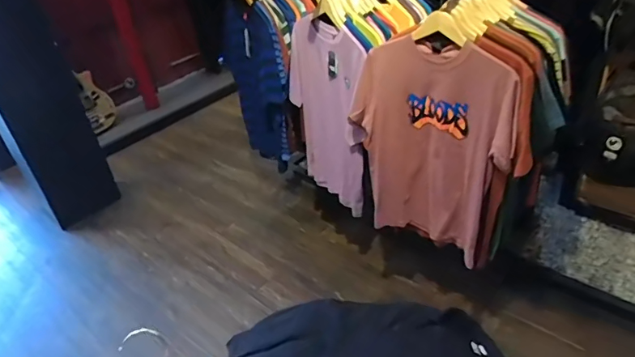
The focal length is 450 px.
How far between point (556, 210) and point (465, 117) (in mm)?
1105

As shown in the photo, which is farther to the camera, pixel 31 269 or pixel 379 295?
pixel 31 269

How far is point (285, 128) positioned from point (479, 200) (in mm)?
964

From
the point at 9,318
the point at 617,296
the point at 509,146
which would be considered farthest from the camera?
the point at 9,318

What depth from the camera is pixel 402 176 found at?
154.4cm

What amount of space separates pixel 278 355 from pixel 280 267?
43.17 inches

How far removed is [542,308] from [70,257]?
7.217ft

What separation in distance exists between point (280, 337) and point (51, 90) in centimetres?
185.7

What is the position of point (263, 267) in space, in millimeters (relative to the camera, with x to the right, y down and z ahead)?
(-256, 422, 2155)

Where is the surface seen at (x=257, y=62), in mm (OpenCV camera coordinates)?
(-256, -491, 1901)

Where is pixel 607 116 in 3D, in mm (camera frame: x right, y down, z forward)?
(1007, -214, 1581)

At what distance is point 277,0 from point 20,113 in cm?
135.8

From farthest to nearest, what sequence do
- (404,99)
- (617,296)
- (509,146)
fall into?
(617,296) > (404,99) > (509,146)

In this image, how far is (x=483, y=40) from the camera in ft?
3.90

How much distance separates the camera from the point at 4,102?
2097mm

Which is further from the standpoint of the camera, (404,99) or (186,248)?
(186,248)

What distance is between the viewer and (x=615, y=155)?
1634 mm

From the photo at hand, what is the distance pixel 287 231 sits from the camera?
2302 mm

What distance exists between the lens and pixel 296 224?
2.33 metres

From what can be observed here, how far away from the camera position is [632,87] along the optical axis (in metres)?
1.52

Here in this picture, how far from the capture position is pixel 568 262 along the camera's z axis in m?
1.85

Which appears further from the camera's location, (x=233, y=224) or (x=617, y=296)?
(x=233, y=224)

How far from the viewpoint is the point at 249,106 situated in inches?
83.44
